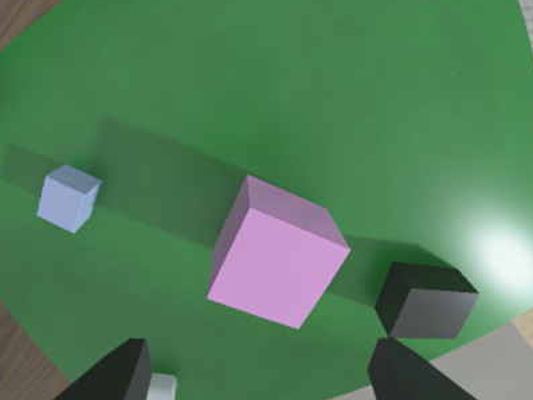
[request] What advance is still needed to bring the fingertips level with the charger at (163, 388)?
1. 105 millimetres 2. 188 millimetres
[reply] 1
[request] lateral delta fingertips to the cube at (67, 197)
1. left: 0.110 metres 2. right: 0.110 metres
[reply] 1
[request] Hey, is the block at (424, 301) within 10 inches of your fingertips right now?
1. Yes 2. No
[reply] 1
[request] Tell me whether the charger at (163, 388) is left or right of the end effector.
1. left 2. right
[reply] 1
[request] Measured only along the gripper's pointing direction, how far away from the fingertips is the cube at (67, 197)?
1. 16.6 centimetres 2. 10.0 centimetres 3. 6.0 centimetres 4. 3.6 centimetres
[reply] 2
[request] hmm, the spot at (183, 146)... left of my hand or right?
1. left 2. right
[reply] 1
